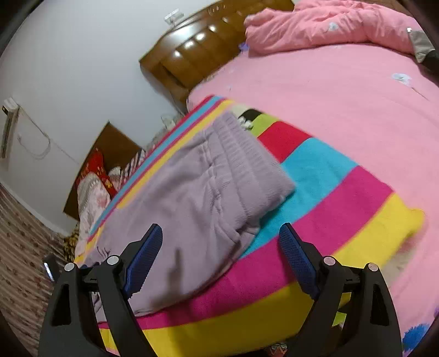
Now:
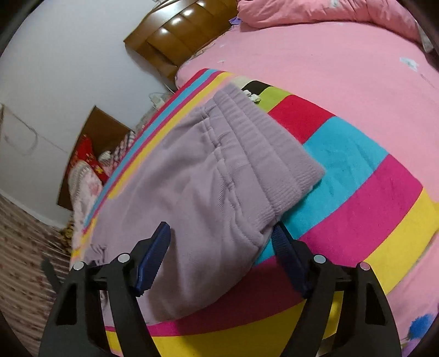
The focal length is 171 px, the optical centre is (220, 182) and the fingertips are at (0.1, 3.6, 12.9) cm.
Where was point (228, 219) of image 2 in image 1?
[213, 221]
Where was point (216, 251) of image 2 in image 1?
[203, 245]
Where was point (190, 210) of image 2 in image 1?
[186, 215]
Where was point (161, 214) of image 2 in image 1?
[162, 219]
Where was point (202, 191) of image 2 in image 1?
[196, 200]
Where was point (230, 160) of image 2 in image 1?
[219, 177]
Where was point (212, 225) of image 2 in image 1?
[201, 225]
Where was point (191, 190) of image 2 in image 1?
[188, 199]
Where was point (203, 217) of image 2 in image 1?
[196, 220]
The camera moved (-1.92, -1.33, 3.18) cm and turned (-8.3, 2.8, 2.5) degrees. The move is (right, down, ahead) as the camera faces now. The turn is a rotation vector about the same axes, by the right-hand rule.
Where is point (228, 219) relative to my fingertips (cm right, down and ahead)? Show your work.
Same point in image 1: (213, 221)
Lens distortion: small
Corrected for the turn = (213, 221) rotated by (8.3, -2.8, -2.5) degrees = (206, 196)
Shift in y = 196 - 219 = -23 px
Pixels from centre = 196 - 182 = 14 px
Depth = (focal length * move down - pixels from centre * move ahead) / shift = (171 * (-1.33) - 14 * 3.18) / (-23) = (-227.43 - 44.52) / (-23) = -271.95 / (-23) = 11.8 cm
Right of the camera = (x - centre x) * depth / focal length = (228 - 220) * 11.8 / 171 = 0.6 cm
Down from the camera = (y - centre y) * depth / focal length = (219 - 182) * 11.8 / 171 = 2.6 cm
Offset = (right, down, depth) - fingertips = (0.6, 2.6, 11.8) - (0.1, 3.6, 12.9) = (0.5, -1.0, -1.1) cm
Between the fingers? maybe
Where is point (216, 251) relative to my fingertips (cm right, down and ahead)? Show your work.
Same point in image 1: (203, 245)
Lens distortion: small
Corrected for the turn = (203, 245) rotated by (8.3, -2.8, -2.5) degrees = (198, 219)
Shift in y = 219 - 251 = -32 px
Pixels from centre = 219 - 182 = 37 px
Depth = (focal length * move down - pixels from centre * move ahead) / shift = (171 * (-1.33) - 37 * 3.18) / (-32) = (-227.43 - 117.66) / (-32) = -345.09 / (-32) = 10.8 cm
Right of the camera: about -0.3 cm
Down from the camera: about 4.6 cm
Offset = (right, down, depth) - fingertips = (-0.3, 4.6, 10.8) - (0.1, 3.6, 12.9) = (-0.4, 1.0, -2.1) cm
Between the fingers? yes
